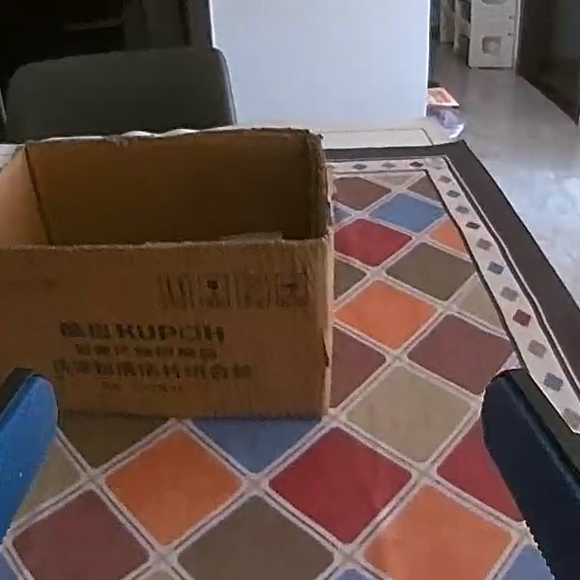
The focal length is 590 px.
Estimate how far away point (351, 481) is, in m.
0.329
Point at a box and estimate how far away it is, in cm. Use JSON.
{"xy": [163, 274], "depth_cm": 30.8}
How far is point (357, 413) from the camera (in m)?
0.377
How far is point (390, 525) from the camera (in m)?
0.298
